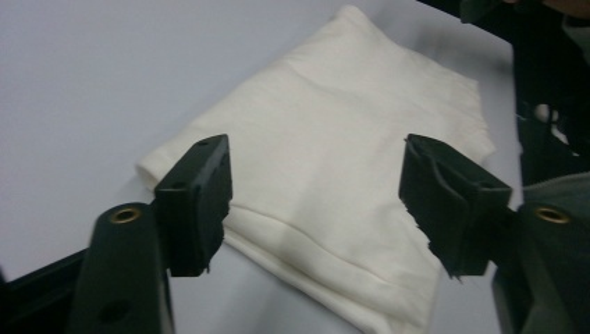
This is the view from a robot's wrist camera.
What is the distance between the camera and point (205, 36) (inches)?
10.2
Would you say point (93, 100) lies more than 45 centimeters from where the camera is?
No.
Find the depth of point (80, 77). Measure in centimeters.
19.7
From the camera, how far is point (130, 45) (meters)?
0.228
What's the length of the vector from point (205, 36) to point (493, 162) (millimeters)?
261
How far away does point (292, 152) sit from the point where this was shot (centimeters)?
19.6
